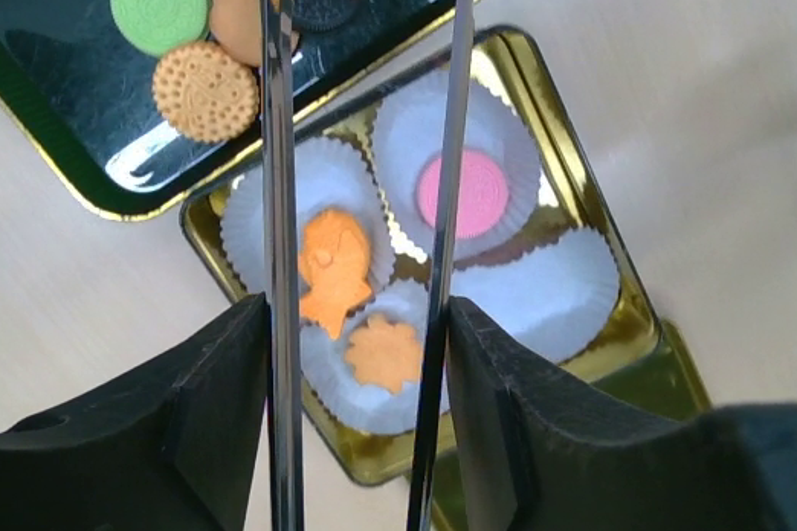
Suppose the image is mirrored so that its top and bottom trade places. Is the paper cup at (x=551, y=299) then on the left or right side?
(A) left (B) right
B
Suppose a hand presses on the camera-view right side of the pink cookie and shoves it sideways; will the pink cookie go away from the gripper or toward the gripper?
(A) toward the gripper (B) away from the gripper
A
From the camera's perspective, if the gripper moves sideways to knock the pink cookie aside, is the gripper side farthest from the pink cookie its left or right?
(A) left (B) right
A
Starting from the middle of the photo, should the arm slide right or left to avoid the paper cup?
(A) left (B) right
A
